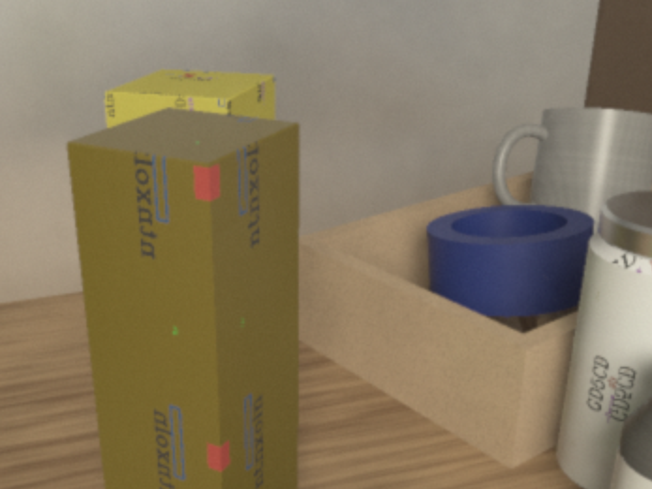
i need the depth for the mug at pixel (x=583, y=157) 65.8cm
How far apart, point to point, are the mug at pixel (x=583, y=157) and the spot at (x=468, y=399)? 24.3cm
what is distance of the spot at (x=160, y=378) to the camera 35.7cm
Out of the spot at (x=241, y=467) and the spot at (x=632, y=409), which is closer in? The spot at (x=241, y=467)
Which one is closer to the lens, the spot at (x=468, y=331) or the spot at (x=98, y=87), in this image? The spot at (x=468, y=331)
